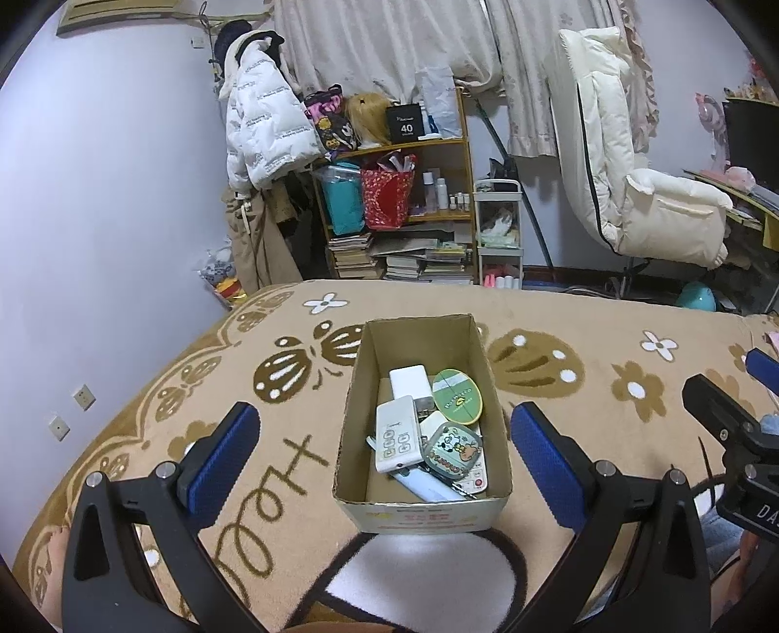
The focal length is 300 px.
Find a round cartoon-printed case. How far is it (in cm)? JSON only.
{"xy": [452, 448], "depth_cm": 28.0}
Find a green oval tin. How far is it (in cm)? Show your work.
Position in the image: (458, 393)
Edges: (442, 413), (473, 380)
Size in pixels = √((473 − 442)² + (413 − 380)²) = 45 px
Real size ≈ 5.6 cm
Depth = focal length × real size / size in pixels = 300 × 5.6 / 45 = 37.3 cm
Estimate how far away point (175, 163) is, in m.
1.036
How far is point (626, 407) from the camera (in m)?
0.305
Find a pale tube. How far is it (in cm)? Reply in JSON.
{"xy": [429, 487], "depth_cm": 27.1}
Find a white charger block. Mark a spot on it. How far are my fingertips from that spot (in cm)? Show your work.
Where the fingertips would meet: pixel (384, 396), depth ≈ 13.1 cm
White charger block: pixel (410, 382), depth ≈ 39.8 cm
Ahead = object depth − fingertip depth = 39.8 − 13.1 = 26.7 cm
Right of the fingertips ≈ 3.4 cm
Down from the fingertips ≈ 5.3 cm
Total distance = √(ahead² + right² + down²) = √(26.7² + 3.4² + 5.3²) = 27.4 cm
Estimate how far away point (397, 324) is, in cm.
39.5
